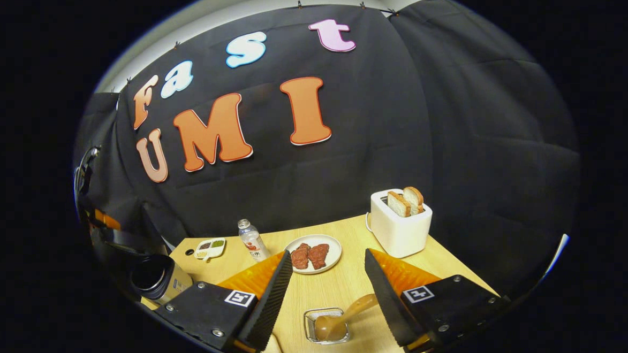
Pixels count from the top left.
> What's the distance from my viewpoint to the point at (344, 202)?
76.9 centimetres.
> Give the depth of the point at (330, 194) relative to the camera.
That's 75.3 centimetres.
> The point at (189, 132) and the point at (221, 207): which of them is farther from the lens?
Farther: the point at (221, 207)
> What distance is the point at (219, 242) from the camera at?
That's 66.7 centimetres.
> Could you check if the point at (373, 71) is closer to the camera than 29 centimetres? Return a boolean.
false
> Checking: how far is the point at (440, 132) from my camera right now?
It's roughly 60.8 centimetres from the lens.
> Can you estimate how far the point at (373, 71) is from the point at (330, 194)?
Roughly 66.3 centimetres in a straight line.
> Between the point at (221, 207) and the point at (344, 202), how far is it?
Roughly 58.1 centimetres in a straight line.
